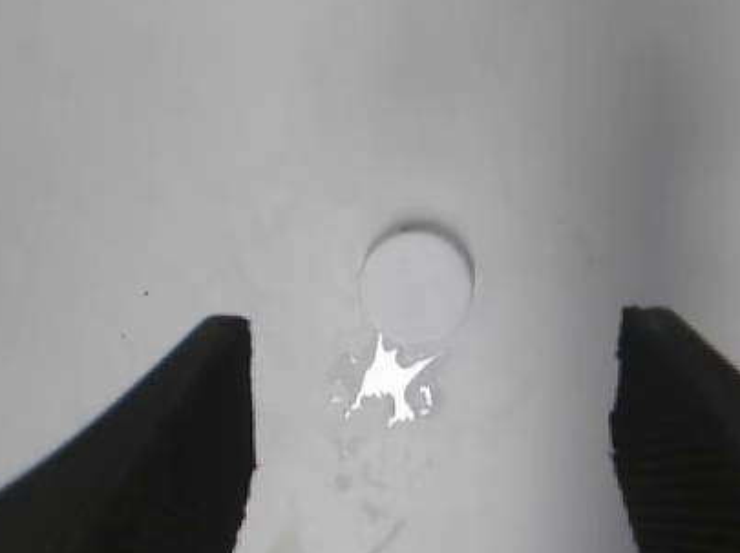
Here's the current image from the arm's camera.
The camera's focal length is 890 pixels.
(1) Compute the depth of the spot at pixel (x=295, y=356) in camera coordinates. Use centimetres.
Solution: Around 32.5 cm.
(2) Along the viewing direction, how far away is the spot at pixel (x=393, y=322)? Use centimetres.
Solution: Around 31.8 cm.
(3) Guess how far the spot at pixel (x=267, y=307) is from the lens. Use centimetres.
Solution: Around 32.4 cm.
